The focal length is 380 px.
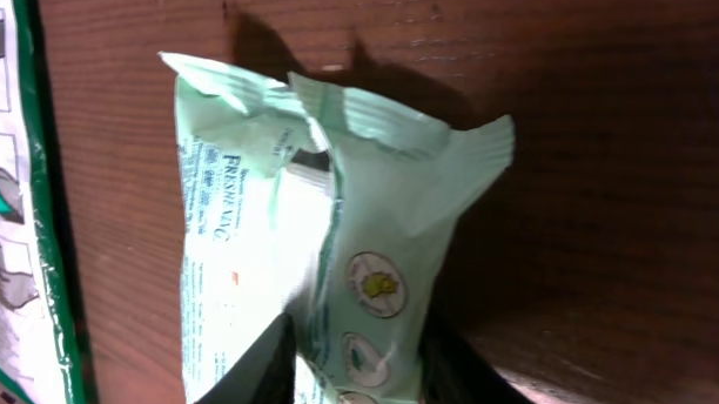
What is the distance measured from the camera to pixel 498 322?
88 mm

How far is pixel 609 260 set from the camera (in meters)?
0.075

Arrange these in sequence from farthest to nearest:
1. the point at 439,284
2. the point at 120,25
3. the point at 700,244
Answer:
the point at 120,25, the point at 439,284, the point at 700,244

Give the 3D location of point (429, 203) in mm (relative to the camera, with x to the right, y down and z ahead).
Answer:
(14, 0, 77)

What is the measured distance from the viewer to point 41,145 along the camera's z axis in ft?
0.504

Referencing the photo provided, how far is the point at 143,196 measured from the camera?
0.454 feet

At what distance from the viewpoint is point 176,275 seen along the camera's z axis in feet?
0.459

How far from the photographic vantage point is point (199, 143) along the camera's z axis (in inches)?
3.91

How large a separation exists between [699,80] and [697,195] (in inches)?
0.76

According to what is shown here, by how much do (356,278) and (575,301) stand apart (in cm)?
4.6

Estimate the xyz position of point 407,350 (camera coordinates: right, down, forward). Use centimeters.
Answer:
(1.0, 3.1, 7.8)

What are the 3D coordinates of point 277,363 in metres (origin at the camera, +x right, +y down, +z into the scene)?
(-0.015, 0.031, 0.071)

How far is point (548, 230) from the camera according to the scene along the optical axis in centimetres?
7.9

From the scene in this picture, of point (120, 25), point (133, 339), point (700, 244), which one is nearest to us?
point (700, 244)

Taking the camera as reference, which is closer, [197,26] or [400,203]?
[400,203]

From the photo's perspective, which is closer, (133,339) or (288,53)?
(288,53)

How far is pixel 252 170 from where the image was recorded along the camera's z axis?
0.296ft

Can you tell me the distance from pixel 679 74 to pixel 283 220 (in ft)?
0.254

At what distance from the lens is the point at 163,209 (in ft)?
0.443

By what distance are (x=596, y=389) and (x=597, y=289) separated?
0.075 feet

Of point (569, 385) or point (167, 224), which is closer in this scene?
point (569, 385)

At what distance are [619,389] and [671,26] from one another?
0.228ft

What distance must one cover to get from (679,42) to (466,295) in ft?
0.201
